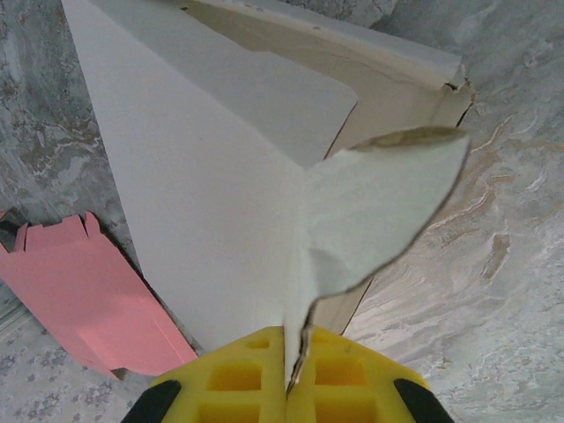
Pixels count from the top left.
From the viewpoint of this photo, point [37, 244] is 0.362 metres away.
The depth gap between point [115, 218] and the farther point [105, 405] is 0.350 metres.
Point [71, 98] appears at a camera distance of 0.224 metres.
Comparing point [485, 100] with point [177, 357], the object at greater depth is point [177, 357].
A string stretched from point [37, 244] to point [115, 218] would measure 0.146 metres.
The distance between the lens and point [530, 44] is 0.099 metres.
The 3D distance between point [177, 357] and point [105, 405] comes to 0.389 metres.
